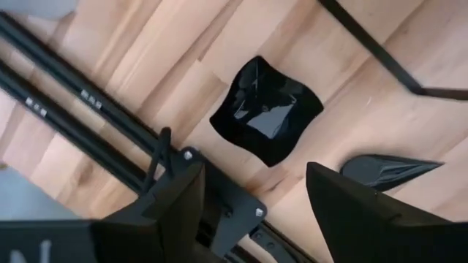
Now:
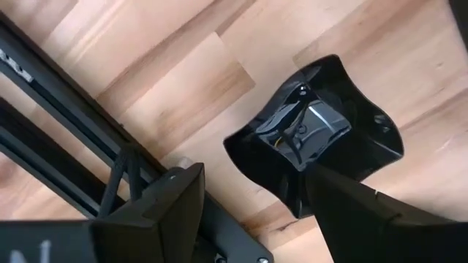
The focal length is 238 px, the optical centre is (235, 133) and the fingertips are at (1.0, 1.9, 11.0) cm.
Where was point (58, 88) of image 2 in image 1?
[114, 110]
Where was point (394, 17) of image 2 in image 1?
[300, 29]
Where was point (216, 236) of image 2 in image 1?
[223, 196]
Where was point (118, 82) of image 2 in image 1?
[148, 101]
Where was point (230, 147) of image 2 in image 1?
[215, 124]
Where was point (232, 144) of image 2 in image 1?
[215, 121]
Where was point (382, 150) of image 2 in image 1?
[312, 108]
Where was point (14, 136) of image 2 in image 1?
[93, 144]
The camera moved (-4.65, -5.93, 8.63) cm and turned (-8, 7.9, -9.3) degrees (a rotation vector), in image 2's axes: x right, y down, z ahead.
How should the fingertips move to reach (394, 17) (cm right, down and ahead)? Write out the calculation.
Match in image 1: (300, 29)
Lens distortion: small
Corrected for the turn = (300, 29) rotated by (8, -7.9, 9.3) degrees = (288, 1)
Parallax in x = 288 - 394 = -106 px
Pixels from centre = 288 - 235 = 53 px
Depth = (focal length * move right - pixels from centre * move ahead) / parallax = (238 * (-4.65) - 53 * 8.63) / (-106) = (-1106.7 - 457.39) / (-106) = -1564.09 / (-106) = 14.8 cm
Right of the camera ≈ 10.0 cm
Down from the camera ≈ -7.4 cm
From the fingertips = (right, down, depth) - fingertips = (10.0, -7.4, 14.8) - (1.0, 1.9, 11.0) = (9.0, -9.3, 3.8) cm
If I closed now, would that point be between the fingertips? no
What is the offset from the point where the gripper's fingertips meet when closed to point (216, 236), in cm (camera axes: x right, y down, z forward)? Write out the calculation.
Match in image 1: (223, 196)
Lens distortion: small
Corrected for the turn = (223, 196) rotated by (8, -7.9, 9.3) degrees = (183, 157)
Parallax in y = 157 - 236 = -79 px
Pixels from centre = 157 - 133 = 24 px
Depth = (focal length * move down - pixels from centre * move ahead) / parallax = (238 * (-5.93) - 24 * 8.63) / (-79) = (-1411.34 - 207.12) / (-79) = -1618.46 / (-79) = 20.5 cm
Right of the camera = (x - centre x) * depth / focal length = (216 - 235) * 20.5 / 238 = -1.6 cm
Down from the camera = (y - centre y) * depth / focal length = (236 - 133) * 20.5 / 238 = 8.9 cm
From the fingertips = (right, down, depth) - fingertips = (-1.6, 8.9, 20.5) - (1.0, 1.9, 11.0) = (-2.6, 7.0, 9.5) cm
If I closed now, would that point be between the fingertips? no
